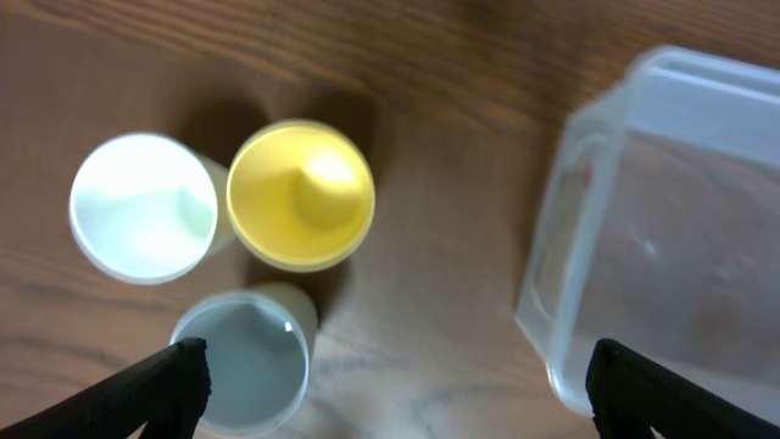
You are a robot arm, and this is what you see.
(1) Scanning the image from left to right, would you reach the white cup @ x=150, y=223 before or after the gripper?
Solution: Before
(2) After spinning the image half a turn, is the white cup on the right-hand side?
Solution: Yes
